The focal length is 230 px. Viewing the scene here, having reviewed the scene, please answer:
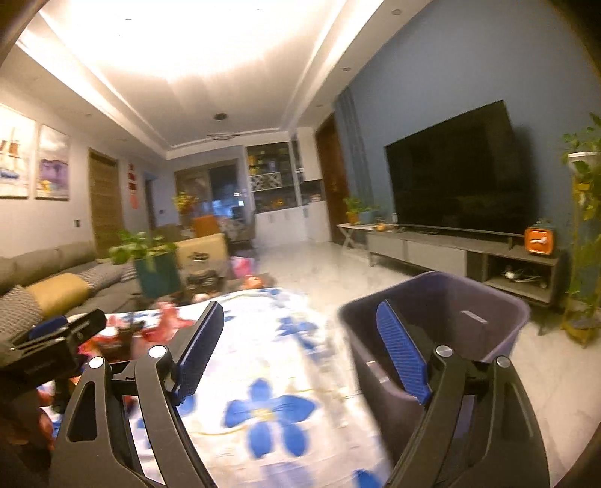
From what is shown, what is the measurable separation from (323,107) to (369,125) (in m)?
1.37

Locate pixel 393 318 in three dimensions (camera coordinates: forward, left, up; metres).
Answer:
(0.090, -0.039, -0.030)

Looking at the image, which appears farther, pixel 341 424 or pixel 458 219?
pixel 458 219

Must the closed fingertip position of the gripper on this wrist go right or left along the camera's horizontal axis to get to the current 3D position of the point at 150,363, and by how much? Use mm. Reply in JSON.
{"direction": "left", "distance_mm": 50}

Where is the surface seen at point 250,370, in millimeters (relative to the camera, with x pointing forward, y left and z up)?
(261, 64, -158)

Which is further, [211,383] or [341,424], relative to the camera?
[211,383]

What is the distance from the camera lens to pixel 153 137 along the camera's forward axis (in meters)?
3.38

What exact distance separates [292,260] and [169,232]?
1.85 meters

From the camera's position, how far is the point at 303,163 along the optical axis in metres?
4.59

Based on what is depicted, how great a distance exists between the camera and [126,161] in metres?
3.08

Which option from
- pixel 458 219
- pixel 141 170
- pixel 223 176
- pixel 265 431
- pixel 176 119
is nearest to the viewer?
pixel 265 431

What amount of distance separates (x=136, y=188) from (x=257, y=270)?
290.9 cm

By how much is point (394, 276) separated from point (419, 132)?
1317mm

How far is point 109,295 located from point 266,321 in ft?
5.75

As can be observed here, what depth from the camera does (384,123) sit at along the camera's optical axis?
7.343 ft

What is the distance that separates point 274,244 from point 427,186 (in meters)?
3.89

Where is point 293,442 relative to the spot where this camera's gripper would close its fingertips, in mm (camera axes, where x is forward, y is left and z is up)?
(36, 8, -152)

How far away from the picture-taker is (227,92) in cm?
277.7

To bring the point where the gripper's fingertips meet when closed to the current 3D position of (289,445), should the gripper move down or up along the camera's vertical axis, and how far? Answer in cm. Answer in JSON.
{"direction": "down", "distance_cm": 15.4}

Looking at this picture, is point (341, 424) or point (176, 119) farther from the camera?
point (176, 119)

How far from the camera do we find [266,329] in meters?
0.35

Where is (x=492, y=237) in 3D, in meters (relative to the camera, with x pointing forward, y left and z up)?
(1.214, -1.333, 0.059)

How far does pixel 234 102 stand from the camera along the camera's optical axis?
10.332ft

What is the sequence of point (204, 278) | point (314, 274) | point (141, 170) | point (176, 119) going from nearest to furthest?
point (204, 278) < point (314, 274) < point (176, 119) < point (141, 170)

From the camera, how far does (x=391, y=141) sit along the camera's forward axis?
2.22 metres

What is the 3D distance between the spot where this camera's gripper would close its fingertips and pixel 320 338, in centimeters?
22.2

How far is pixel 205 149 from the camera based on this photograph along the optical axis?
14.988ft
